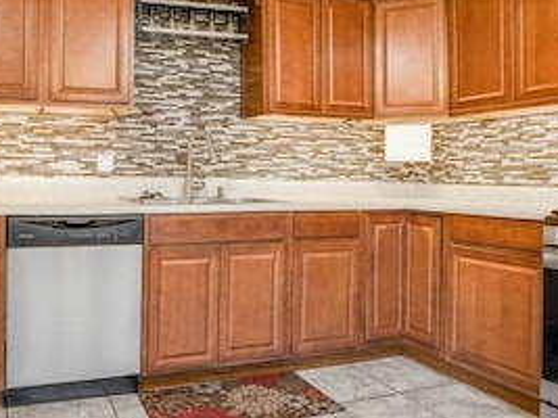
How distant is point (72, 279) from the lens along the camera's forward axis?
2.67 m

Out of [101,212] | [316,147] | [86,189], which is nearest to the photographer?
[101,212]

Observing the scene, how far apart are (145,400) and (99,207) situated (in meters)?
0.94

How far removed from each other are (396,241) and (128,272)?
1563 millimetres

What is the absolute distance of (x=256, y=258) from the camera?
3.09 m

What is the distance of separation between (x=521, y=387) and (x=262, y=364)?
1.22 meters

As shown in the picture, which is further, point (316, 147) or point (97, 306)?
point (316, 147)

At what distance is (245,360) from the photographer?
3109 millimetres

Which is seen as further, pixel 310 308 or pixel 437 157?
pixel 437 157

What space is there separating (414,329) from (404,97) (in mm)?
1394

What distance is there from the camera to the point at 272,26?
134 inches

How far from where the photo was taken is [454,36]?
3588 millimetres

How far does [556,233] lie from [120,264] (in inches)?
75.4

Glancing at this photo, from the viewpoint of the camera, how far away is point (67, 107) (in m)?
2.91

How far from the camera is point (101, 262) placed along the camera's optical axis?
2720 mm

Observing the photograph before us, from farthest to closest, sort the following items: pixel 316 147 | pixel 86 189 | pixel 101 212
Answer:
pixel 316 147 > pixel 86 189 > pixel 101 212

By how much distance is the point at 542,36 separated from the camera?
3048 millimetres

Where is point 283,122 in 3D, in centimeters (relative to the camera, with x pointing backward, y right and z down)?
(-379, 0, -58)

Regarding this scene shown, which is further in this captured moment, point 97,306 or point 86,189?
point 86,189

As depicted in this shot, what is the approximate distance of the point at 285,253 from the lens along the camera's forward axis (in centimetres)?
318

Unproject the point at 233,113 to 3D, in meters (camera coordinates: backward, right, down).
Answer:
(-3.64, -0.31, -0.61)

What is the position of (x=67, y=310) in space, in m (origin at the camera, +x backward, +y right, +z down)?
(-2.68, -1.01, 0.47)

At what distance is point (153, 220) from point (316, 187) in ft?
4.67
